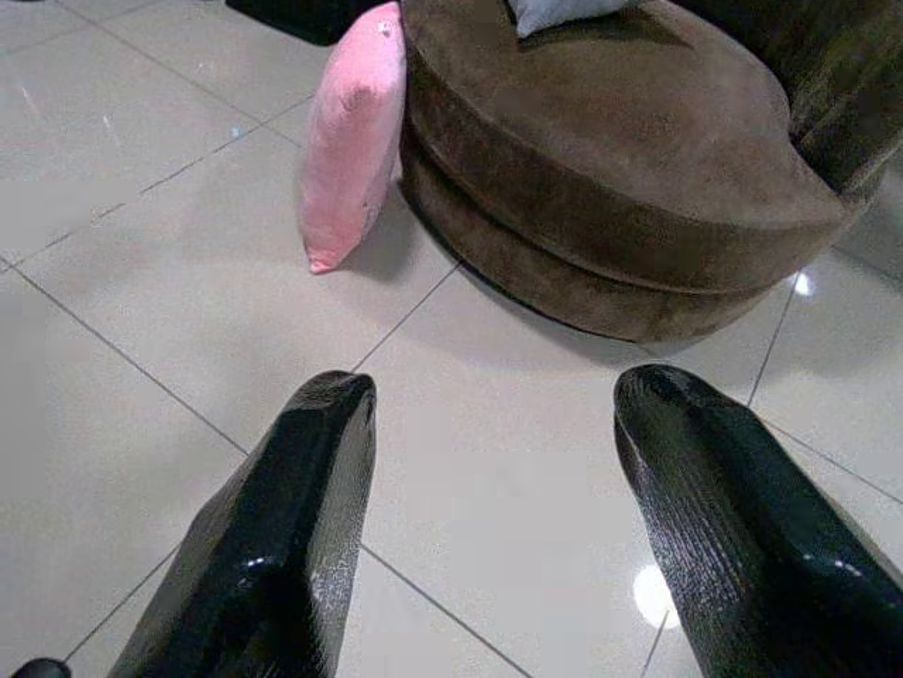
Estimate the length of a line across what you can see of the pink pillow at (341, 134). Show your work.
True span ~ 13.0 cm
Edges: (309, 130), (397, 143)
Span in pixels = sqrt((397 - 309)**2 + (143 - 130)**2) = 89 px
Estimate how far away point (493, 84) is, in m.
0.772
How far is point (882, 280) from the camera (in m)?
1.180
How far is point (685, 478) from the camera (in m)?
0.076
